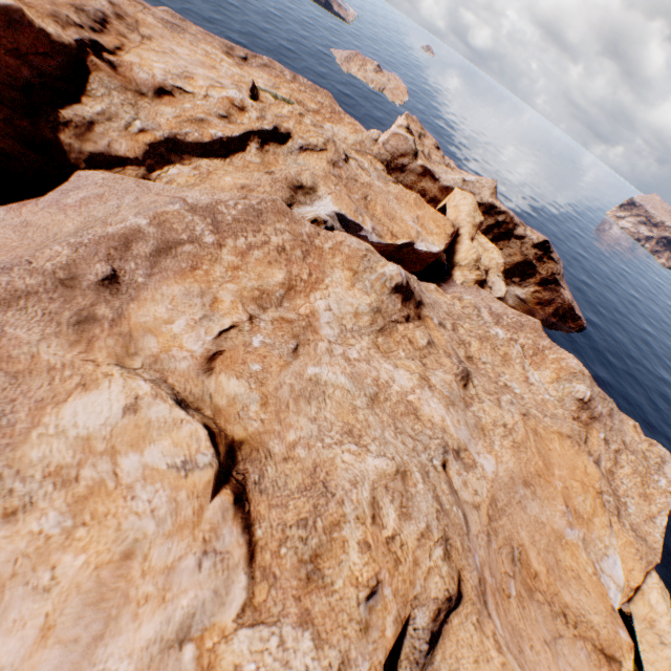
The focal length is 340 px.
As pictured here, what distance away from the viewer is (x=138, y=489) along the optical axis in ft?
39.1

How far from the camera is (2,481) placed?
10.4 m

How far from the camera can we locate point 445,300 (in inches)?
1372

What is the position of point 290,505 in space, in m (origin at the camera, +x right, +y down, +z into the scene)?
(-1.85, 7.08, 13.94)

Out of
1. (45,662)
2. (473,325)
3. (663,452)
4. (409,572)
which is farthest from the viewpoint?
(663,452)

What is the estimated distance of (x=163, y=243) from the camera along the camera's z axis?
18812 millimetres

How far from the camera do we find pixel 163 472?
491 inches

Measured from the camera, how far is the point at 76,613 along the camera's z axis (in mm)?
9617

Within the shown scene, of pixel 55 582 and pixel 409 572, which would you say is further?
pixel 409 572

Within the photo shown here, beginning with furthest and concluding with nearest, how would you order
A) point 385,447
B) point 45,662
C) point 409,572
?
point 385,447 → point 409,572 → point 45,662

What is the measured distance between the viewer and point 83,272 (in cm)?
1609

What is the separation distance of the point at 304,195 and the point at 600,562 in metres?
33.4

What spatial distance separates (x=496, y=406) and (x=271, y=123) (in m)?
34.9

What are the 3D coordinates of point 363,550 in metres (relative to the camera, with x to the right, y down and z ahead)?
(1.09, 8.42, 13.12)

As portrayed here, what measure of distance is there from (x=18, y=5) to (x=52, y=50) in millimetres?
2644

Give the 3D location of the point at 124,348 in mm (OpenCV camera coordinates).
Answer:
(-9711, 602, 15422)

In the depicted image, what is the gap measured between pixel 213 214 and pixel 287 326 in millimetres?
8824

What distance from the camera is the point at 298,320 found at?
21875 mm

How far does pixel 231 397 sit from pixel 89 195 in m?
16.6

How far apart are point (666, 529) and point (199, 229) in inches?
2495

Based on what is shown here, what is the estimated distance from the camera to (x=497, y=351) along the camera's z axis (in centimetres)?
3106

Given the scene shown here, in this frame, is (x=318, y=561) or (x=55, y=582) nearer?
(x=55, y=582)
